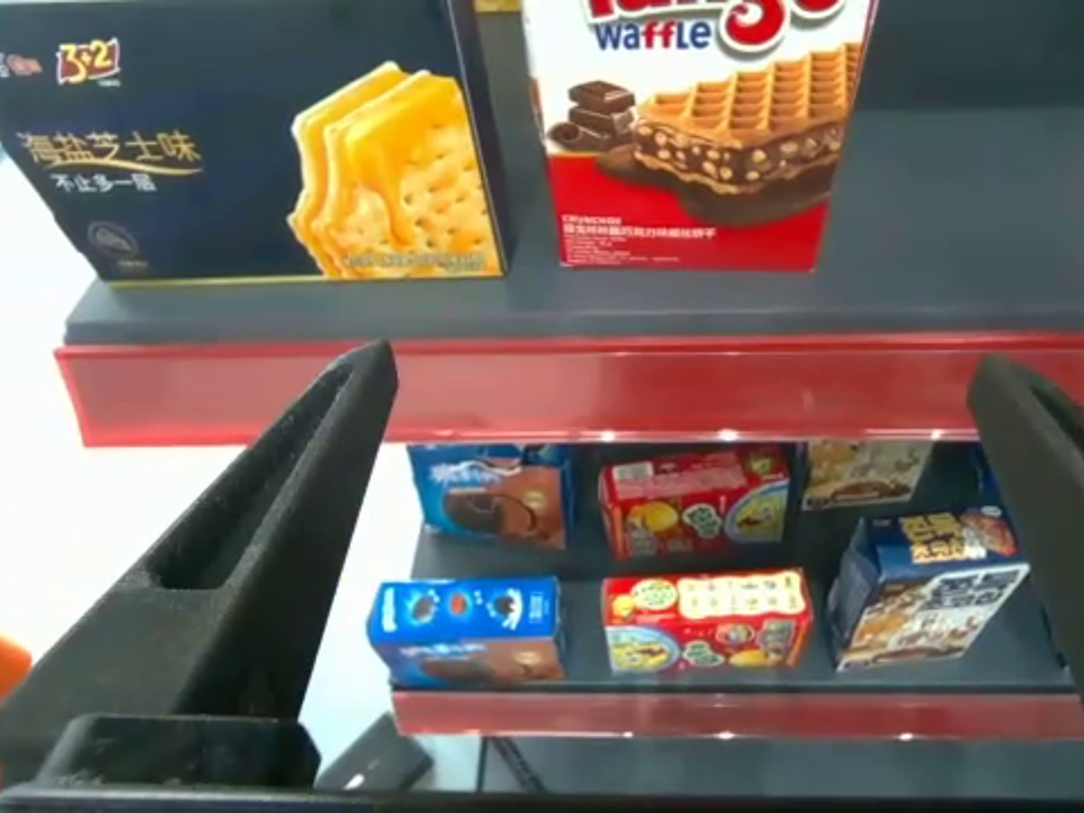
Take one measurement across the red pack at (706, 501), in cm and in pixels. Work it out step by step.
Actual size ~ 13.4 cm
Endpoints: (604, 512), (786, 494)
Apparent size = sqrt((786 - 604)**2 + (512 - 494)**2) = 183 px
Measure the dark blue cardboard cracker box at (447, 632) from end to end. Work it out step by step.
Actual size ~ 12.6 cm
Endpoints: (369, 632), (558, 632)
Apparent size = 558 - 369 = 189 px
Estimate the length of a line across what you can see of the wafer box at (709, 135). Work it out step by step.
Actual size ~ 8.8 cm
Endpoints: (543, 135), (845, 135)
Apparent size = 845 - 543 = 302 px
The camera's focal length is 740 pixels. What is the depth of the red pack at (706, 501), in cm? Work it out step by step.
Depth = focal length * actual size / apparent size = 740 * 13.4 / 183 = 54.2 cm
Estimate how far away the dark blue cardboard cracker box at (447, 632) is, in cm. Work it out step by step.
Depth = focal length * actual size / apparent size = 740 * 12.6 / 189 = 49.3 cm
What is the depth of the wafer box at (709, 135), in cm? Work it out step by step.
Depth = focal length * actual size / apparent size = 740 * 8.8 / 302 = 21.6 cm
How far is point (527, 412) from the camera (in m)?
0.25
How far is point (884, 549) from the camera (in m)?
0.43
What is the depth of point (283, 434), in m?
0.10
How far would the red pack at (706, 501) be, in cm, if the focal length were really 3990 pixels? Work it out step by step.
Depth = focal length * actual size / apparent size = 3990 * 13.4 / 183 = 292.2 cm
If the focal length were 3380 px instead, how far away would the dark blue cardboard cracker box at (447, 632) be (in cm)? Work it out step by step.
Depth = focal length * actual size / apparent size = 3380 * 12.6 / 189 = 225.3 cm
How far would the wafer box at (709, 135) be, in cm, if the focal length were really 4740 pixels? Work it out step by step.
Depth = focal length * actual size / apparent size = 4740 * 8.8 / 302 = 138.1 cm
